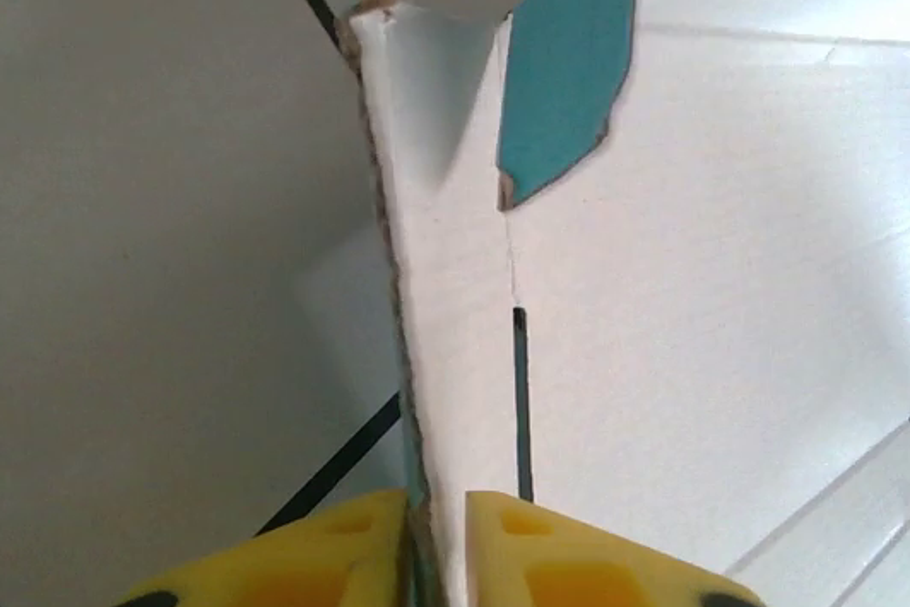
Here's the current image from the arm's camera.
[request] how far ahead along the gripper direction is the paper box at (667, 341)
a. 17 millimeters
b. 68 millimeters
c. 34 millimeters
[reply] b
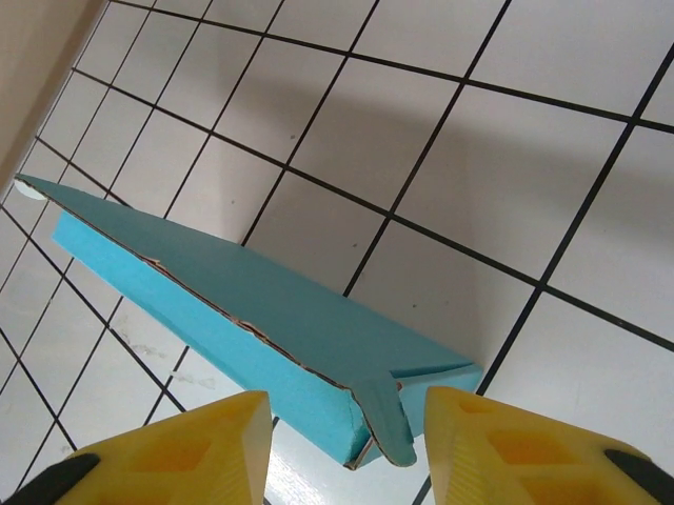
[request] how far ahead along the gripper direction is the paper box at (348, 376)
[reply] 16 millimeters
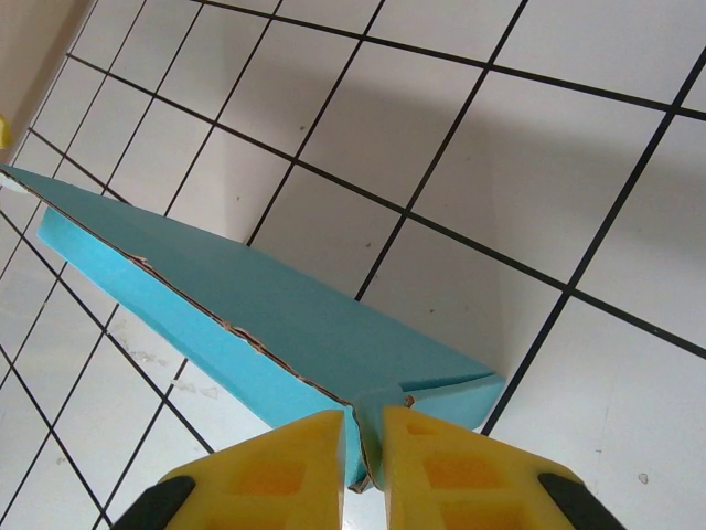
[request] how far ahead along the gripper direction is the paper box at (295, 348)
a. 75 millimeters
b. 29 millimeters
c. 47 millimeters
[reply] b
